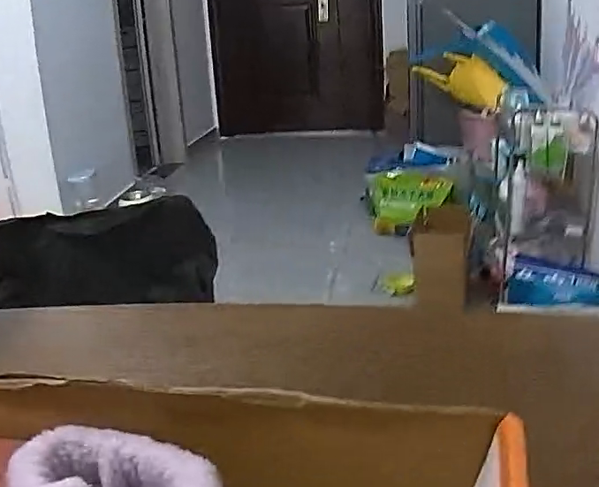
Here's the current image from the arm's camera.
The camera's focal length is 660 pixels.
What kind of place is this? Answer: Inside a home, near a door
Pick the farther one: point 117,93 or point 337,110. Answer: Point 337,110.
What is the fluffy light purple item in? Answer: An open cardboard box
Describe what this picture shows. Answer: An open box with a fluffy light purple item sits in front of a brown surface, with a grey tiled floor, a dark door, a black covered object and a cluttered rack beyond.
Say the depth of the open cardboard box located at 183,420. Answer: 25 cm.
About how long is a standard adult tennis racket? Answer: A standard adult tennis racket is about 69 centimetres (27 inches) long.
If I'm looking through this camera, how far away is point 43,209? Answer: 272 cm.
